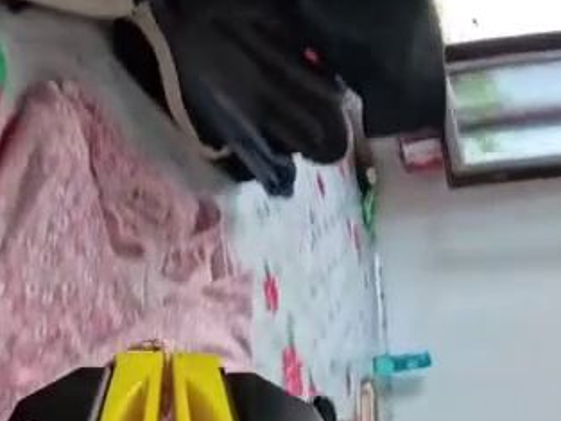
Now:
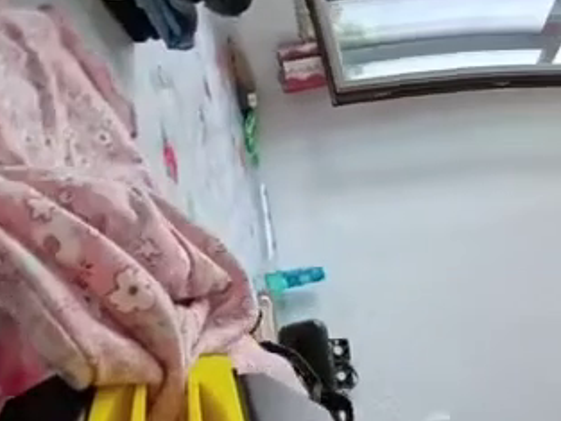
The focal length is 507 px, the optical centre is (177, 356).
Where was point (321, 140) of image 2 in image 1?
[438, 221]
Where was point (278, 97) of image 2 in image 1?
[398, 175]
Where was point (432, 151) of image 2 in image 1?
[548, 237]
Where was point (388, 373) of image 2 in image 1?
out of view
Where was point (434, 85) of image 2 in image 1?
[551, 171]
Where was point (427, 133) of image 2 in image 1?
[543, 218]
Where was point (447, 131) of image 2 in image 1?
out of view
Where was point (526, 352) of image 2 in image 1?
out of view
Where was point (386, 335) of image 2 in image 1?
out of view
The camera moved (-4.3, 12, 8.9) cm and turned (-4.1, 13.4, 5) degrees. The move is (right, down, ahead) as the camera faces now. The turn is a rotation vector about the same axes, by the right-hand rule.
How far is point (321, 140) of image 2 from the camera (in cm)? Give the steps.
Match in image 1: (438, 221)
Lens distortion: too large to triangulate
Depth by eye: about 189.7 cm
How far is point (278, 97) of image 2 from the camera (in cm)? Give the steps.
Match in image 1: (398, 175)
Lens distortion: too large to triangulate
Depth by eye: about 194.7 cm
